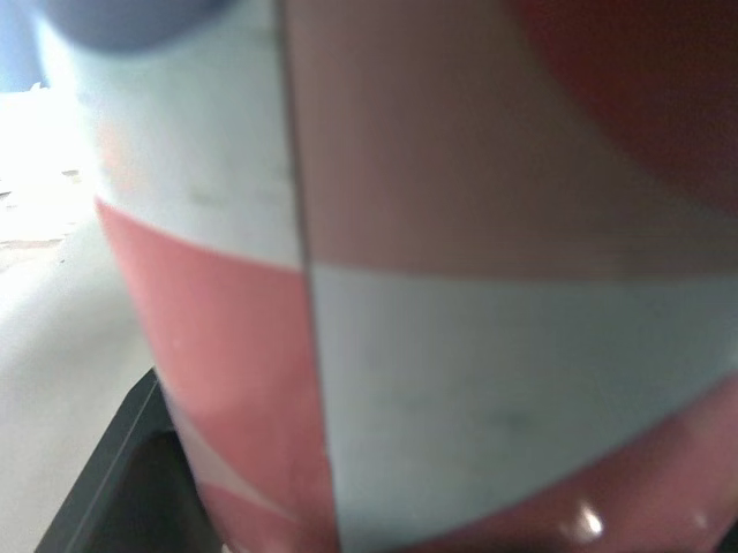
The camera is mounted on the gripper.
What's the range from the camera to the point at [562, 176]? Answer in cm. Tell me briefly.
The point at [562, 176] sits about 4.7 cm away.
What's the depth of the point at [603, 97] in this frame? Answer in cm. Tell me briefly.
Estimated at 4.4 cm.
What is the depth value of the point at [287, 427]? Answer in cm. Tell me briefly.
About 6.1 cm.
